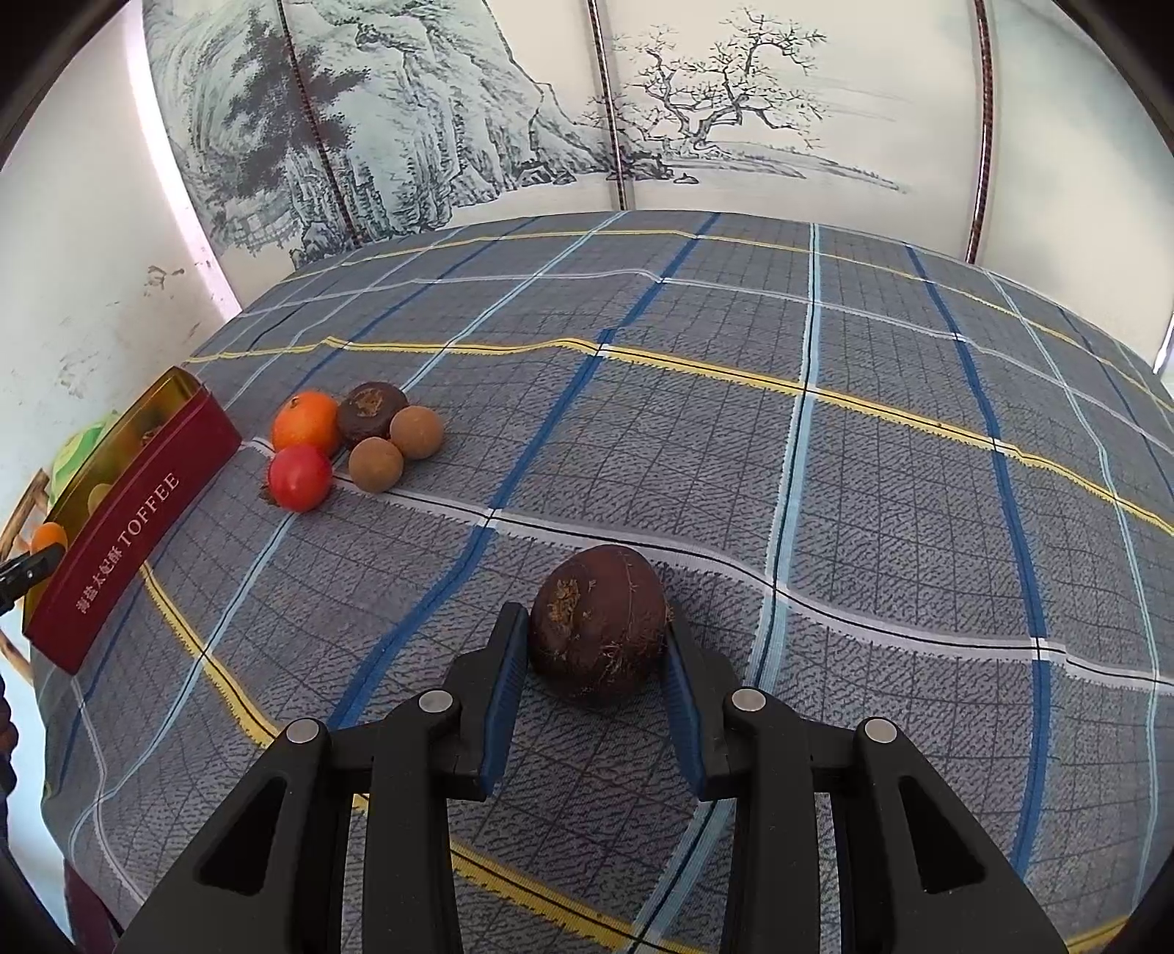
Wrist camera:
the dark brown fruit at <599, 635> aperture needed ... 1.3 inches
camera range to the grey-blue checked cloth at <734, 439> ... 6.9 inches
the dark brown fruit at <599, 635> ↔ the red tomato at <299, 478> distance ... 5.9 inches
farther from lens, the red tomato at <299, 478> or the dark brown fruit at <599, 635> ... the red tomato
